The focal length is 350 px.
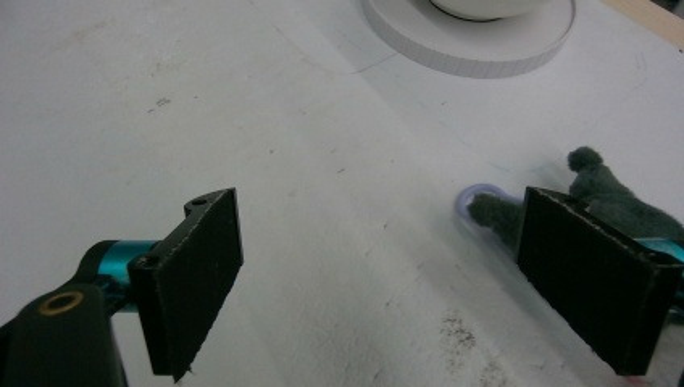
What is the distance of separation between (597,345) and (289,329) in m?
0.126

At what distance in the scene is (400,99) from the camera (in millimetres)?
237

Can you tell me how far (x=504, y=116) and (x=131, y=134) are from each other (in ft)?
0.779

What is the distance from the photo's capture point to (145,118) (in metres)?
0.217

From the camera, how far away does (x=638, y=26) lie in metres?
0.282

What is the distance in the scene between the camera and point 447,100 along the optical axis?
9.39 inches

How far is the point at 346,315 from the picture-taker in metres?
0.171

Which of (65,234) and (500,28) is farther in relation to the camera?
(500,28)

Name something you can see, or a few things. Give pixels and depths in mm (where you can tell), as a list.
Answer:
- small grey fuzzy toy (612, 195): 174 mm
- clear bluish ring (478, 194)

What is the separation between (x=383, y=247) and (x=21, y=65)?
0.270 metres

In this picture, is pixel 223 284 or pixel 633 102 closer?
pixel 223 284

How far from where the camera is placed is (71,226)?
185 millimetres

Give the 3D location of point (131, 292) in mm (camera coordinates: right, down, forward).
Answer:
(-40, 19, 67)

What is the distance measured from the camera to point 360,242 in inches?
7.45

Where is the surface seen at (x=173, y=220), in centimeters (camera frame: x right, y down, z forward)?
(-9.1, 1.5, 18.9)

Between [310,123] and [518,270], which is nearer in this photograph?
[518,270]

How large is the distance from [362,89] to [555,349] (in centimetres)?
18.6

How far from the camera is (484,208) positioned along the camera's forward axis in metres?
0.187
